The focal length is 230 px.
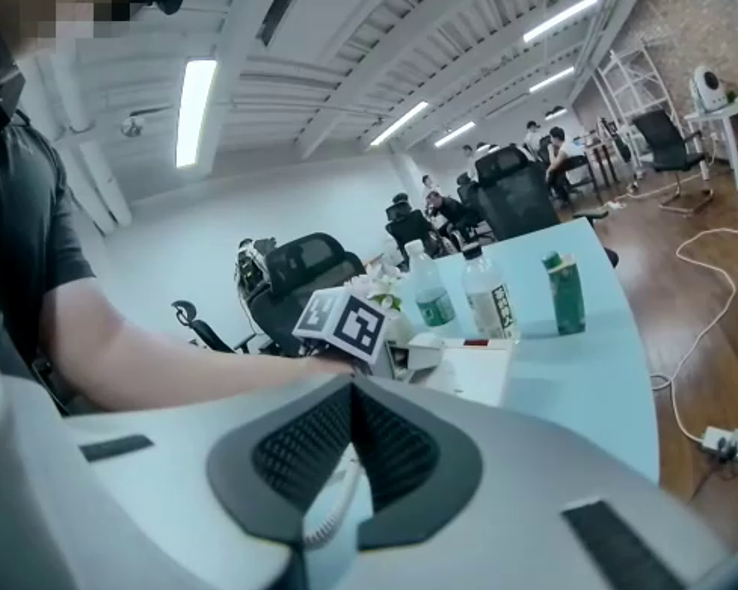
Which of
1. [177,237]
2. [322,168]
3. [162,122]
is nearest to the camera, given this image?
[162,122]

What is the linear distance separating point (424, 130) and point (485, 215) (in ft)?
14.322

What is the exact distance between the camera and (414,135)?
4374mm

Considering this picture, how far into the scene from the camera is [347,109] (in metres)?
2.473

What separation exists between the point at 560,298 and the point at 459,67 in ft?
14.489

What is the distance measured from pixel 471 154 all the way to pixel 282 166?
3.817m

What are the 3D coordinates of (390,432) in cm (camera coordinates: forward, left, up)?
(8.6, -0.9, -5.4)

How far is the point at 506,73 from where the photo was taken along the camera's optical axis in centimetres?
280.6

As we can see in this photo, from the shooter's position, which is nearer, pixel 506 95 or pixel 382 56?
pixel 382 56

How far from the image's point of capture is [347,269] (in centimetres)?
94.1

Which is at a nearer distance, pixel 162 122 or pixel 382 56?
pixel 162 122

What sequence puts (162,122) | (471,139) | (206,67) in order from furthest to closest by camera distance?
1. (471,139)
2. (162,122)
3. (206,67)

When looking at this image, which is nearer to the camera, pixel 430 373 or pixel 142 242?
pixel 430 373

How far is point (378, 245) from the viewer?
3.908m

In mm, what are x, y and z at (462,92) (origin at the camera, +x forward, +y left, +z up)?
(3428, -2026, 4057)

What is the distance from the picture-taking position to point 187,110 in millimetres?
1001

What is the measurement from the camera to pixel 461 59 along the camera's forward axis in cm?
238.5

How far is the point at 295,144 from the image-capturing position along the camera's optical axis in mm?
3090

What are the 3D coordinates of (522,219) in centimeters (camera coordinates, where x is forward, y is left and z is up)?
(114.6, -90.2, 40.8)

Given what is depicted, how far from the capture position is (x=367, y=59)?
6.110 ft

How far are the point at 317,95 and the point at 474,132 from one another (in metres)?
3.706

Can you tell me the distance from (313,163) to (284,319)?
3.416 metres

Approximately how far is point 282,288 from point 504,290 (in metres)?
0.684
